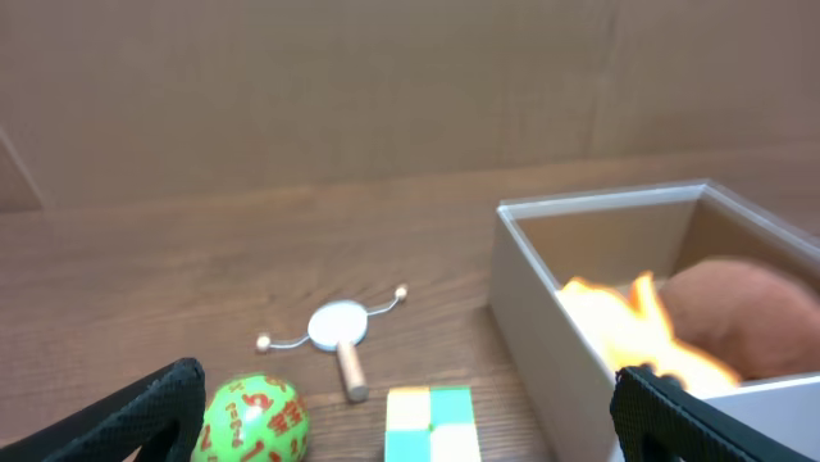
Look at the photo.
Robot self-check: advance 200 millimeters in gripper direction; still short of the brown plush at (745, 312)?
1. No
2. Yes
1. No
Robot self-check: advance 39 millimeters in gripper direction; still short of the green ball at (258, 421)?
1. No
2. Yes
2. Yes
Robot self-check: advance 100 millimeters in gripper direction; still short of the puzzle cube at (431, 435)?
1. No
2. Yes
1. No
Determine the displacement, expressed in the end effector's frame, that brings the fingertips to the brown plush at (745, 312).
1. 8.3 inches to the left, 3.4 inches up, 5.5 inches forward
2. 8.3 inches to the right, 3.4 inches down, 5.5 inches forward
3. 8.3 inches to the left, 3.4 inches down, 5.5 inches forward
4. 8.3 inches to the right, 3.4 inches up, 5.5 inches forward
2. 8.3 inches to the right, 3.4 inches down, 5.5 inches forward
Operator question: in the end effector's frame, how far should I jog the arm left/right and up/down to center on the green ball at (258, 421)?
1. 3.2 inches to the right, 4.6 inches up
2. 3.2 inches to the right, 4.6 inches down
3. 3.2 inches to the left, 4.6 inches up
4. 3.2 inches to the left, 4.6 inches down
4. 3.2 inches to the left, 4.6 inches down
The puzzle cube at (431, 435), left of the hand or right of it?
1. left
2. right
2. right
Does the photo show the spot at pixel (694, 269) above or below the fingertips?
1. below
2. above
2. above
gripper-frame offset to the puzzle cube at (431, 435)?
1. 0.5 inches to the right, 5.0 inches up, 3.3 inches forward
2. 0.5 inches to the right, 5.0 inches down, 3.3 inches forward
2. 0.5 inches to the right, 5.0 inches down, 3.3 inches forward
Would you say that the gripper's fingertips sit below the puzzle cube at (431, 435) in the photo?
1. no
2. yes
1. no
